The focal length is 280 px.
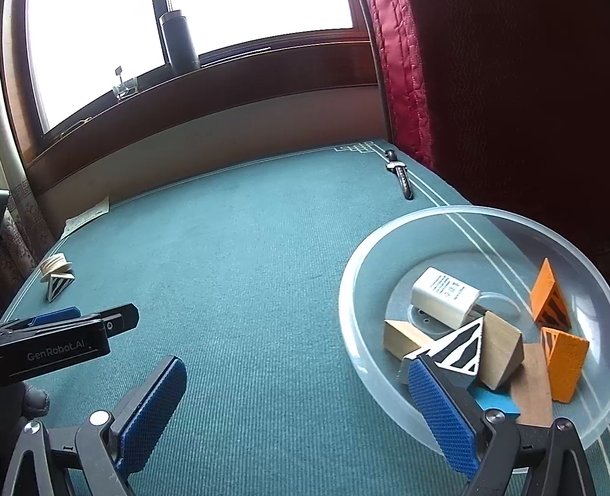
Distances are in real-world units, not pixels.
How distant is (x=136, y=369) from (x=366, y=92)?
657 millimetres

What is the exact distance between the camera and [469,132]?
0.364 m

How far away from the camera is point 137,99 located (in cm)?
51.8

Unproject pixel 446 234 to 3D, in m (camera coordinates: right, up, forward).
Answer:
(0.137, 0.016, 0.249)

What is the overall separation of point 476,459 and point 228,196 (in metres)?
0.438

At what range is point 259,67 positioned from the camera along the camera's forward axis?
0.524 meters

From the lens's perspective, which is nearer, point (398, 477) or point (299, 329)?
point (398, 477)

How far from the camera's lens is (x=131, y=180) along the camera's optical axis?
60.8 cm

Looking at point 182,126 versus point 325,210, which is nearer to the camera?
point 325,210

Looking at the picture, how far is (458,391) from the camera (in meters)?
0.075

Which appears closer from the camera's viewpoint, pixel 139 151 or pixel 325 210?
pixel 325 210

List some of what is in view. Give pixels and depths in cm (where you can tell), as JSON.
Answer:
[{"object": "striped triangular block", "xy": [462, 348], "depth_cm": 12.8}, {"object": "dark bottle", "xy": [180, 40]}, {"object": "white charger", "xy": [443, 296], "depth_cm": 16.8}, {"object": "clear round bowl", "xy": [607, 321]}]

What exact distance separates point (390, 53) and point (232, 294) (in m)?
0.484

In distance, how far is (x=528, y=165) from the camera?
0.387 meters

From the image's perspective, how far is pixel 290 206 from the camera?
0.363m

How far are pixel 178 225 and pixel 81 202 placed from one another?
0.520m

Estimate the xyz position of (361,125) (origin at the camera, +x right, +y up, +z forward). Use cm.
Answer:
(13.1, 28.6, 60.1)

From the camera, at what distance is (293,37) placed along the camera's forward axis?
56.8 cm
